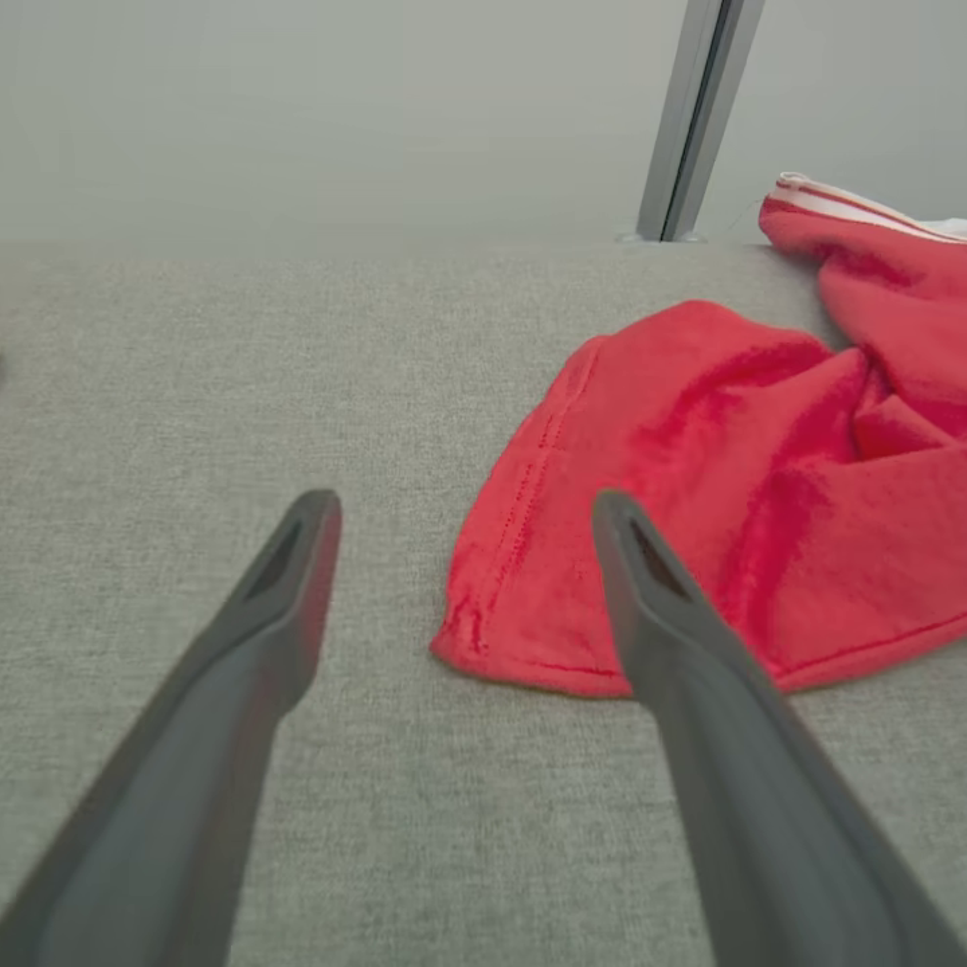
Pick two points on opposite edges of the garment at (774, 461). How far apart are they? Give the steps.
Actual size ≈ 13.6 cm
Endpoints: (675, 307), (902, 659)
Size in pixels = √((902 - 675)² + (659 - 307)²) = 419 px
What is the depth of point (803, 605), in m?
0.177
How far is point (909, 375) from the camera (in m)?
0.221
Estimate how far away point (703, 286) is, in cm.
33.9
